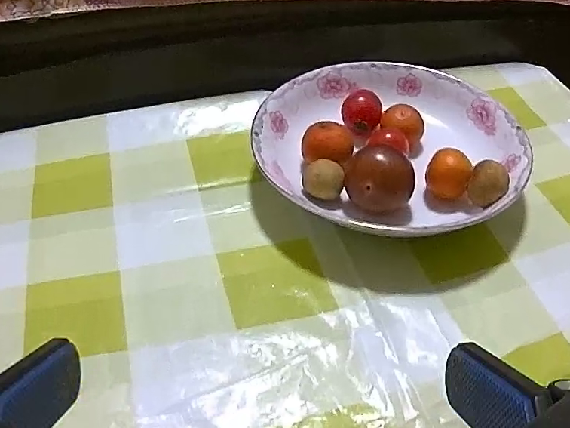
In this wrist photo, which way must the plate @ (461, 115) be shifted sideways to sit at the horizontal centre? Left.
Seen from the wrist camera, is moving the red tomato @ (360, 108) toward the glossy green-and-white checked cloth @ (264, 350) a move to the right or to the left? Left.
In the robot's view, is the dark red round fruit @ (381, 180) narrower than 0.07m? Yes.
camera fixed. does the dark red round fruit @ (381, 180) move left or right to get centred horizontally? Left.
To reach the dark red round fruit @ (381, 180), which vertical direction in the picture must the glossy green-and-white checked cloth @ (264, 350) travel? Up.
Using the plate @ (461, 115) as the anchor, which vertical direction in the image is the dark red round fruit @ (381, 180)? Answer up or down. Down.
